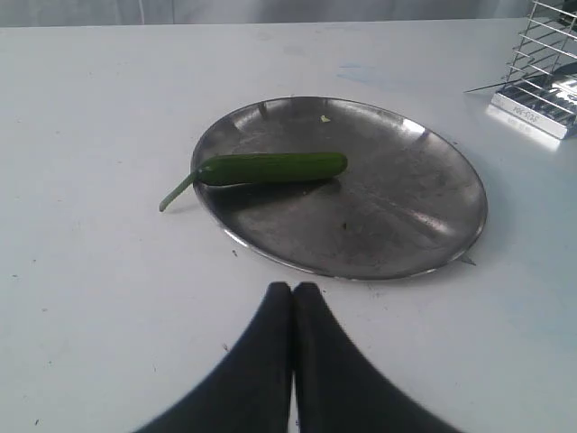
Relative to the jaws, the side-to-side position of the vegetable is 14 millimetres left.
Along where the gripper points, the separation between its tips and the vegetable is 233 millimetres.
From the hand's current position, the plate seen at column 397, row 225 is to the right.
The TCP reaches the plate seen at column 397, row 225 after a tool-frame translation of 83 millimetres right, 69 millimetres down and 211 millimetres forward.
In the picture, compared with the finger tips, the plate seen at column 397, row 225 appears higher.
